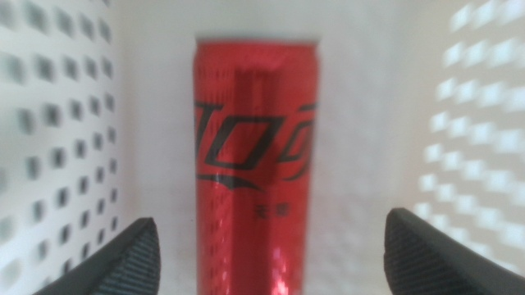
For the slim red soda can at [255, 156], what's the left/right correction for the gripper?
0.3 in left
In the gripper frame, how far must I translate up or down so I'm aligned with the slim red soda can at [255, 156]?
0.4 in up
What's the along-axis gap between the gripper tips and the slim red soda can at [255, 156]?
About 2.0 in
